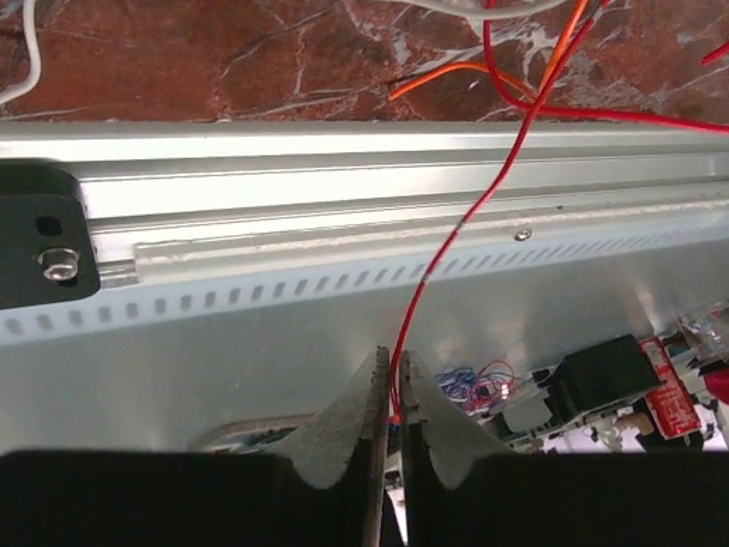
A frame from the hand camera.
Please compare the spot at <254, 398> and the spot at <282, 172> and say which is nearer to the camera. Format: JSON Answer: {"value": "spot at <282, 172>"}
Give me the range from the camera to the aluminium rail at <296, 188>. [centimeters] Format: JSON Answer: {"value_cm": 20.7}
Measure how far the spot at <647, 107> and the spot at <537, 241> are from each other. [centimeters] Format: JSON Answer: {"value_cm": 10.5}
